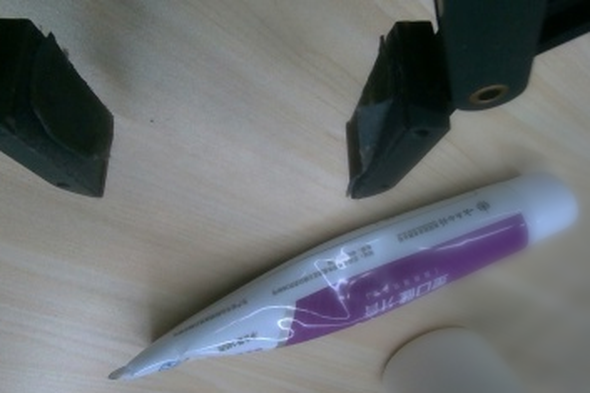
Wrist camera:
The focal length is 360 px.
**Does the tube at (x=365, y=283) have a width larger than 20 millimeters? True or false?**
True.

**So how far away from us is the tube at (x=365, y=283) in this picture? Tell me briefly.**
Around 151 millimeters.

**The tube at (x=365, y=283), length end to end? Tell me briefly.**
195 millimeters.

